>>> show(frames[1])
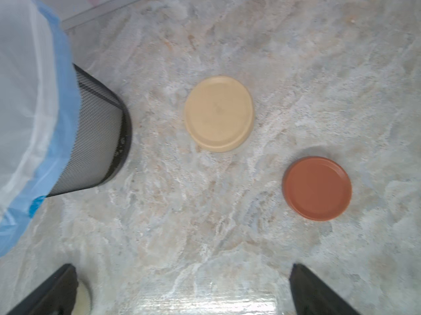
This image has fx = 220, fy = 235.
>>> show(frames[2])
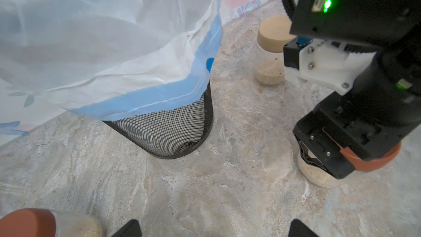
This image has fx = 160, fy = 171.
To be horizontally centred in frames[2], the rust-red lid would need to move right.
